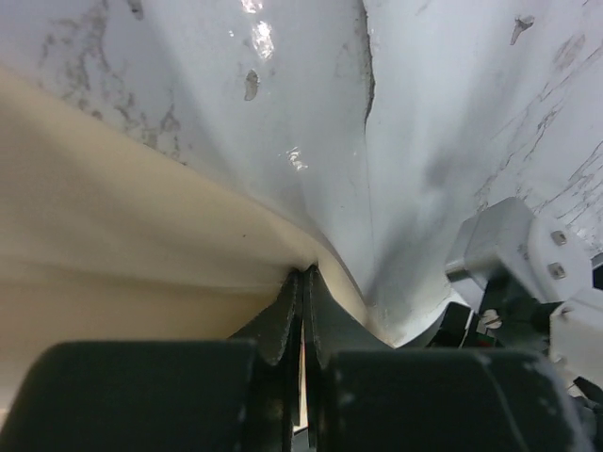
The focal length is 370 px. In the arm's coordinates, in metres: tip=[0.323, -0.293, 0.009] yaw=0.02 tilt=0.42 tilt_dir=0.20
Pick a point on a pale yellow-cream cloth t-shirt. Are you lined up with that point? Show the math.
Pale yellow-cream cloth t-shirt: at (124, 247)
Spot straight below the gripper: (300, 268)
Offset right in the picture: about -0.053 m
Offset up in the picture: about 0.044 m
Picture right, in the arm's axes = (cos(yaw), sin(yaw)) = (cos(0.02), sin(0.02)) = (1.000, 0.020)
Picture up, in the arm's axes = (-sin(yaw), cos(yaw)) = (-0.020, 1.000)
Move = offset right * picture right + offset up * picture up = -0.053 * (1.000, 0.020) + 0.044 * (-0.020, 1.000) = (-0.054, 0.043) m
Target = tip + move = (0.323, -0.293) + (-0.054, 0.043) = (0.269, -0.250) m
Distance to move = sqrt((-0.054)^2 + 0.043^2) = 0.069 m
Lined up (within 0.02 m)? 0.069 >= 0.02, so no
